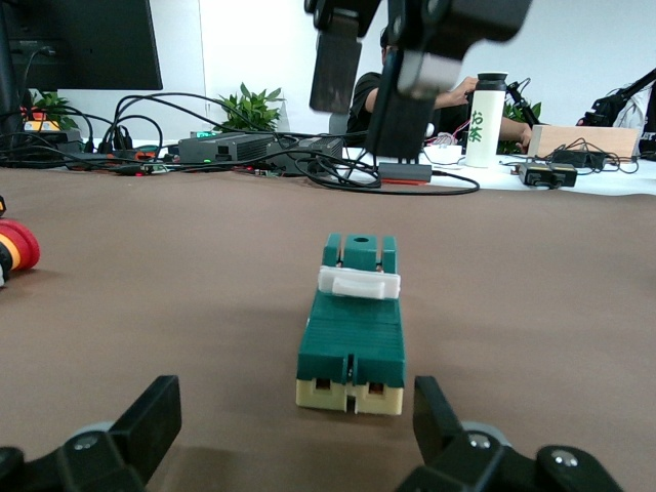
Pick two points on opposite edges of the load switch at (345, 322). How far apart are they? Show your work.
Physical size ≈ 4.2 cm
Edge pixels: (308, 319), (401, 327)
Apparent size = √((401 − 308)² + (327 − 319)²) = 93 px
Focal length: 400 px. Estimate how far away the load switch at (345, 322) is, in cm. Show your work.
Distance from the camera = focal length × physical size / apparent size = 400 × 4.2 / 93 = 18.1 cm
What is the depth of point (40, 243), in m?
0.35
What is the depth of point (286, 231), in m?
0.41
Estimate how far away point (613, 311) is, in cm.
26.0
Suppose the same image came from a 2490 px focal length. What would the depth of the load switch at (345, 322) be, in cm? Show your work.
Distance from the camera = focal length × physical size / apparent size = 2490 × 4.2 / 93 = 112.5 cm
